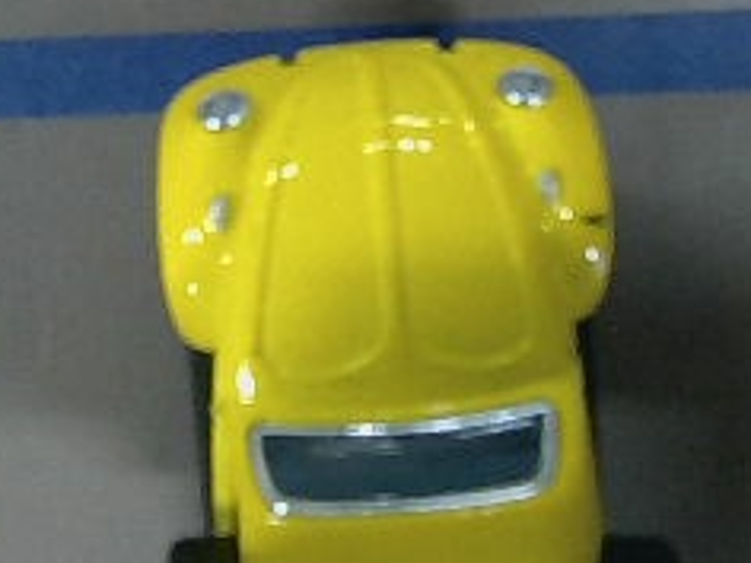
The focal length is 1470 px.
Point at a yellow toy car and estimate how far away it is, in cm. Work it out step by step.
Pixel: (393, 399)
Edge pixels: (207, 453), (592, 437)
Apparent size = √((592 − 207)² + (453 − 437)²) = 385 px
Actual size ≈ 4.0 cm
Distance from the camera = focal length × actual size / apparent size = 1470 × 4.0 / 385 = 15.3 cm
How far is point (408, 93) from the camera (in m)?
0.162
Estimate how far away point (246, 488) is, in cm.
14.9
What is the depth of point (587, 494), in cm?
15.2
